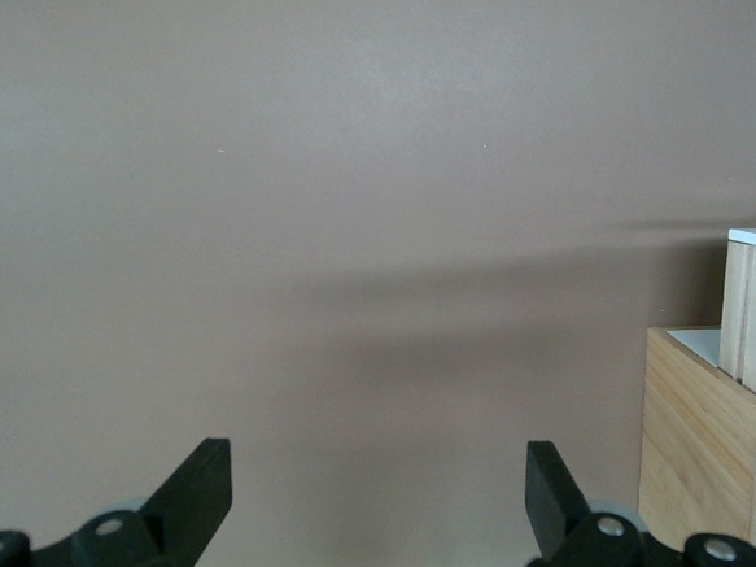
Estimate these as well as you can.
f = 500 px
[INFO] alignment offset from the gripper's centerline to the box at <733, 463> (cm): 27.2 right, 12.4 down
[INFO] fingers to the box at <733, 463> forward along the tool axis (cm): 23.3
